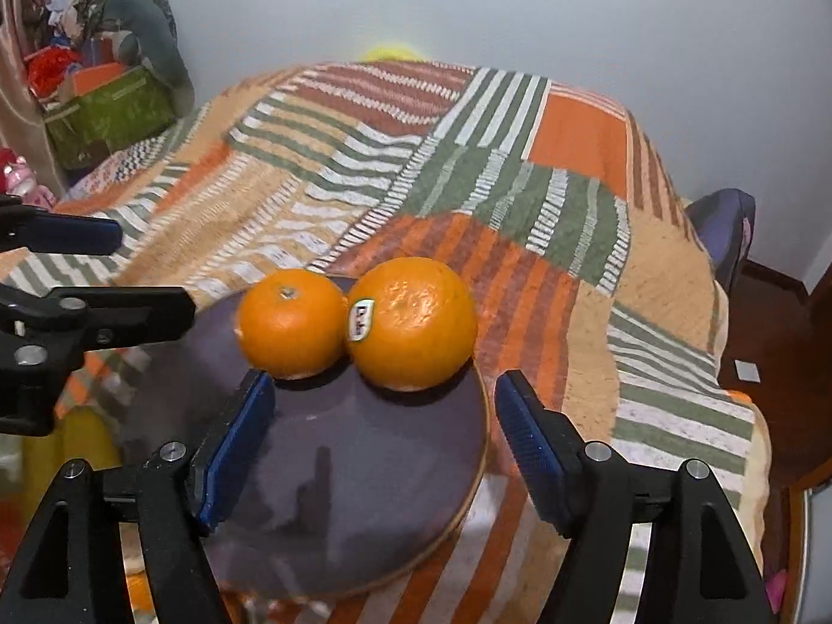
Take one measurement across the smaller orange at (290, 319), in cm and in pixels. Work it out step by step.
Real span ≈ 6.0 cm
Edges: (287, 379), (294, 268)
Span in the image = √((294 − 287)² + (379 − 268)²) = 111 px
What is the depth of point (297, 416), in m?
0.188
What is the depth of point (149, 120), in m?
1.200
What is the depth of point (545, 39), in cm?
85.0
